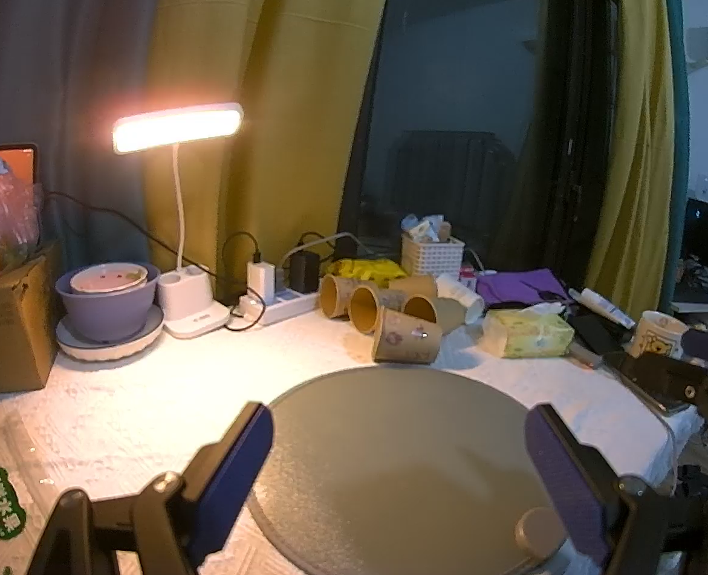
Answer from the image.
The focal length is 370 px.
- measured depth of pixel (x=277, y=31): 45.6 cm
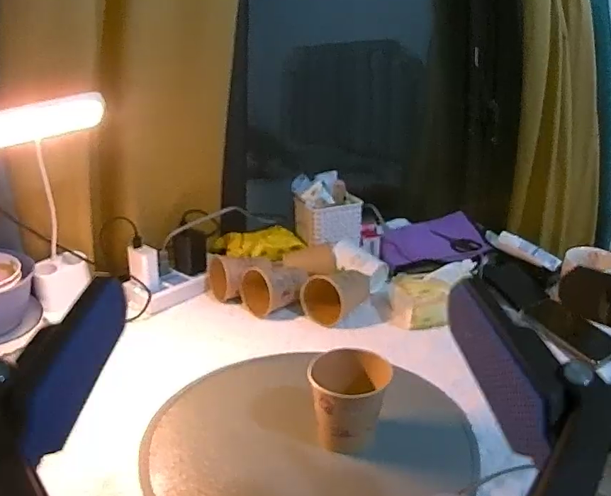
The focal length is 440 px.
- measured depth of pixel (x=18, y=30): 42.7 cm
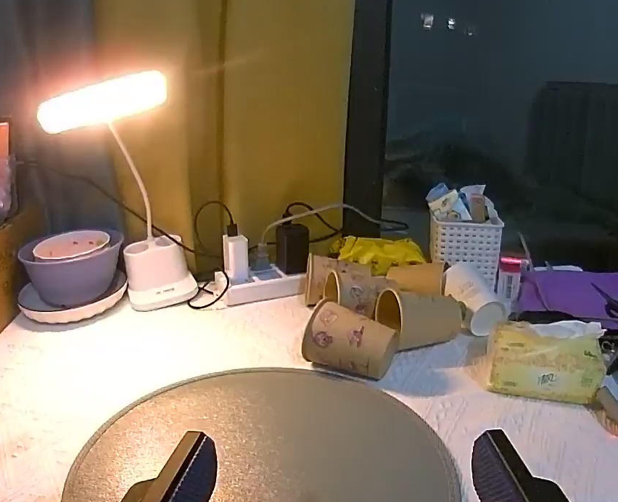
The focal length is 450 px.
- measured depth of pixel (x=109, y=73): 55.5 cm
